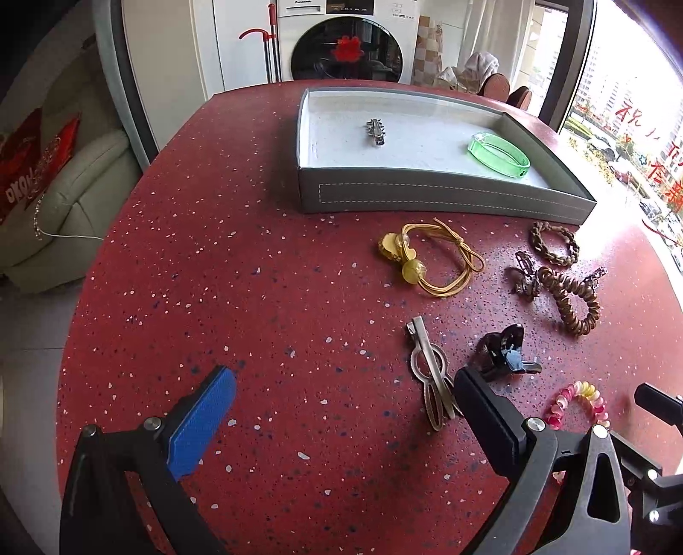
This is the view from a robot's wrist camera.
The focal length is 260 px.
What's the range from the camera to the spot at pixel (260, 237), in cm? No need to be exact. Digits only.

16

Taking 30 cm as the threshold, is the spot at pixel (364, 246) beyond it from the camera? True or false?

false

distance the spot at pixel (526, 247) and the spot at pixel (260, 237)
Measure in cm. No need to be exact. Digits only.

20

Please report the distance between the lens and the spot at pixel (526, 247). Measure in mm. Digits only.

167

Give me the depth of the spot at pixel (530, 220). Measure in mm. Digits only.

185

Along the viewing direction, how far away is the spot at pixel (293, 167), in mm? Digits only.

206

